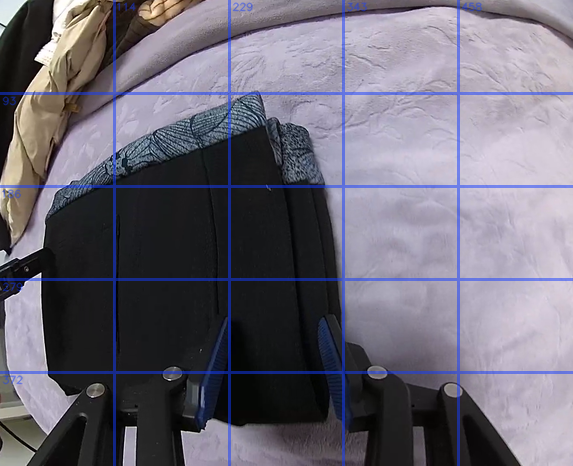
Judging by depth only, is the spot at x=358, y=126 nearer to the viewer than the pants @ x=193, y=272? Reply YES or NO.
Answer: NO
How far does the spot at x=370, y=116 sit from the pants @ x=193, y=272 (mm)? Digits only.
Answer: 168
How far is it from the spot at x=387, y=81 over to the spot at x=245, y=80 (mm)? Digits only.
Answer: 125
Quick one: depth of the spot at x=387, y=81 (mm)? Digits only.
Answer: 183
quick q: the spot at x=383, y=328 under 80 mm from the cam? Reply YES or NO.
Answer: NO
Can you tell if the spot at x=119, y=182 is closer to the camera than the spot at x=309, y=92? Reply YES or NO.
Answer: YES
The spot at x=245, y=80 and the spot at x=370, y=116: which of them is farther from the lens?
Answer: spot at x=245, y=80
